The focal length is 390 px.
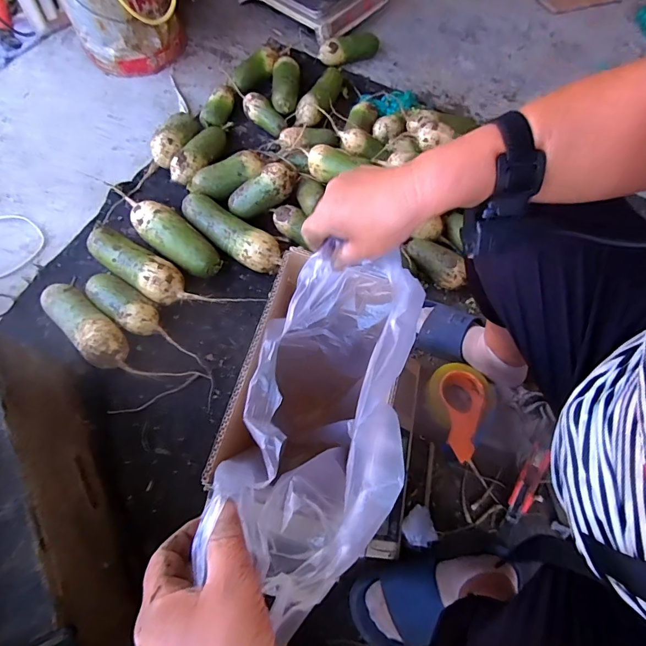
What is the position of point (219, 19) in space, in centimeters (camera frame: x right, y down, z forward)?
(-28.3, -83.4, 107.7)

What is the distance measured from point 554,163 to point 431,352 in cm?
47.8

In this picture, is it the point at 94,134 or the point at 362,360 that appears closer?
the point at 362,360

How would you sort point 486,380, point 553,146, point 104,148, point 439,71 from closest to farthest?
point 553,146
point 486,380
point 104,148
point 439,71

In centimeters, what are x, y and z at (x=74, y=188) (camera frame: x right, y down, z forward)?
(-56.3, -30.4, 88.6)

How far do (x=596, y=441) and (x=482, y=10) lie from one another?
1323mm

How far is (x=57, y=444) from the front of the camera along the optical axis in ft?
1.950

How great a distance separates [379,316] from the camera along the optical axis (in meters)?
0.427

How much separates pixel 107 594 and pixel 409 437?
1.655 feet

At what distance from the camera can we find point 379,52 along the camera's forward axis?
108.1cm

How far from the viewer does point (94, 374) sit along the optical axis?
0.708 m

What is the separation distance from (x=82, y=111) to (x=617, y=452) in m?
1.235

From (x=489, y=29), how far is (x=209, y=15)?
777 mm

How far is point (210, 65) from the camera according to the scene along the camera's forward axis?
3.397 feet

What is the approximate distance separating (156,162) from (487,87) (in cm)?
87.6

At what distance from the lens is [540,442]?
68.7cm

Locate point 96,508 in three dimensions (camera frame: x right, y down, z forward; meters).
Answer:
(-0.344, 0.281, 0.595)

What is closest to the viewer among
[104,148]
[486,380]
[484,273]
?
[484,273]

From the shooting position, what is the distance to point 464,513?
26.30 inches

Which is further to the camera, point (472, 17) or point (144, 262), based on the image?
point (472, 17)

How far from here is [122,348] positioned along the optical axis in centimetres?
69.8

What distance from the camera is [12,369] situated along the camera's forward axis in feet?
1.854

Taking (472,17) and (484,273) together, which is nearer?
(484,273)
